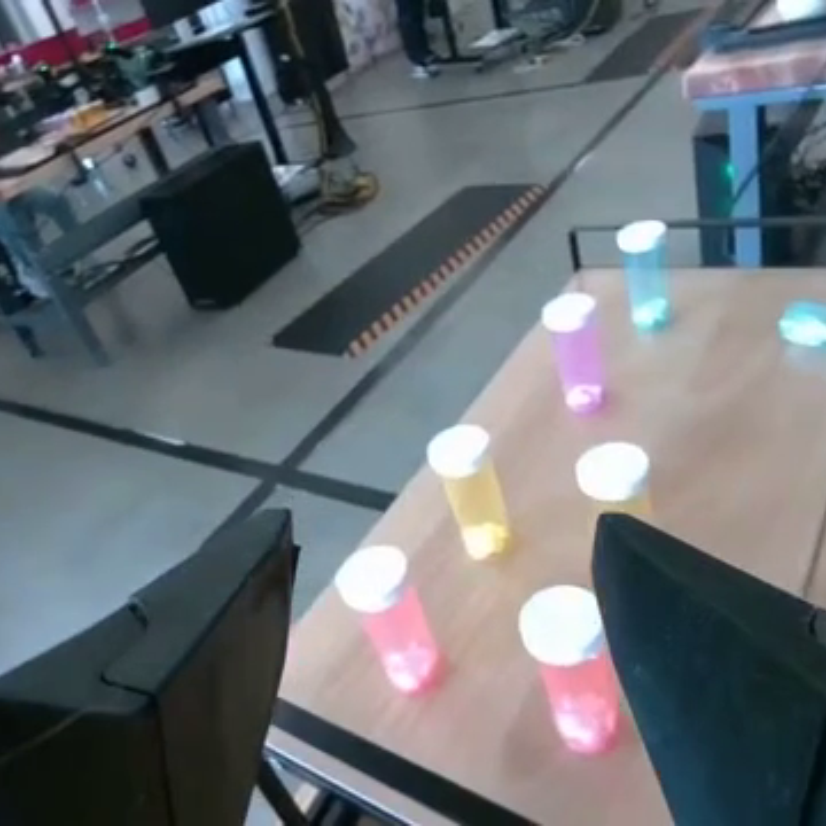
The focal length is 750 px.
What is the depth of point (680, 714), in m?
0.083
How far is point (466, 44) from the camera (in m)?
5.494
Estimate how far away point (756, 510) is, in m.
0.321
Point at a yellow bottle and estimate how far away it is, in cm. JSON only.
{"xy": [460, 457], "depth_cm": 31.6}
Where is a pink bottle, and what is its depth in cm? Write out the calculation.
Pixel: (372, 586)
Edges: (366, 632), (420, 605)
Span in the image = √((420 − 366)² + (632 − 605)²) = 60 px
Real span ≈ 2.2 cm
Depth = focal length × real span / span in the image = 750 × 2.2 / 60 = 27.5 cm
